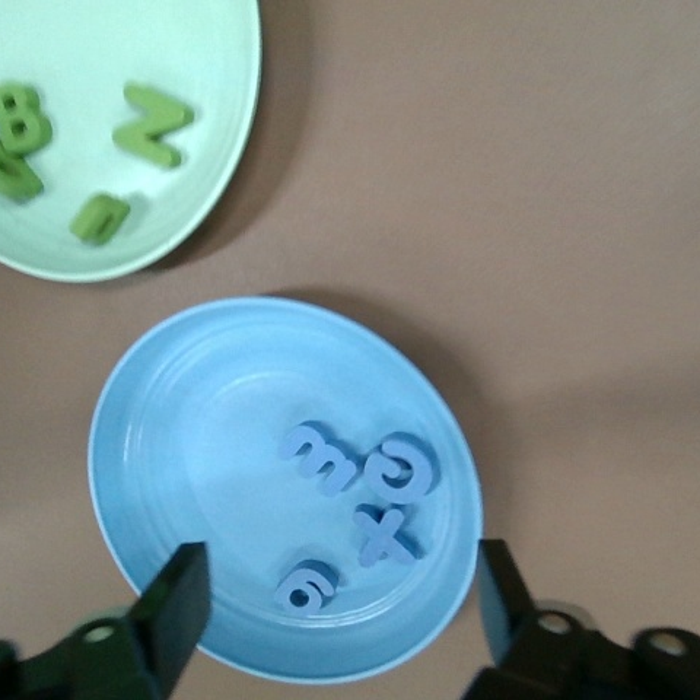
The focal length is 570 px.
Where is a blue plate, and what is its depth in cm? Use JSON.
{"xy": [174, 438], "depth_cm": 28.6}
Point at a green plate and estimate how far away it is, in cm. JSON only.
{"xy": [210, 174], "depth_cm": 25.2}
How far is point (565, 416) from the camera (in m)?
0.249
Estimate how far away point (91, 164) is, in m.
0.273
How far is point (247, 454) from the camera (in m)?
0.283
